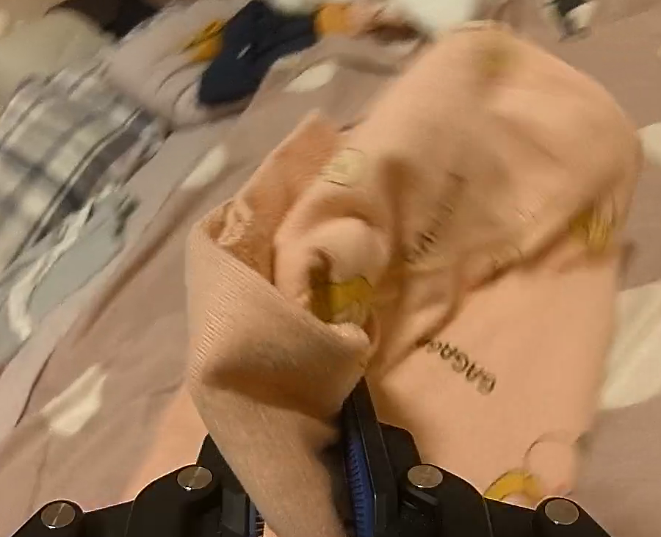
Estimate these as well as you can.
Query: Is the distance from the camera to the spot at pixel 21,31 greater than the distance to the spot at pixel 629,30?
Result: Yes
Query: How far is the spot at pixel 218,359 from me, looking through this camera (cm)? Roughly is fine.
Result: Approx. 8cm
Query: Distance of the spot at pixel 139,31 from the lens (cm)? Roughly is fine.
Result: Approx. 94cm
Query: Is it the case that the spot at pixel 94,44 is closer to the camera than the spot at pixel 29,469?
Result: No
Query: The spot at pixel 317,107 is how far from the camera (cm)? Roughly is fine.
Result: Approx. 49cm
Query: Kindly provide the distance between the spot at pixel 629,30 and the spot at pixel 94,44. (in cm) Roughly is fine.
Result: Approx. 114cm
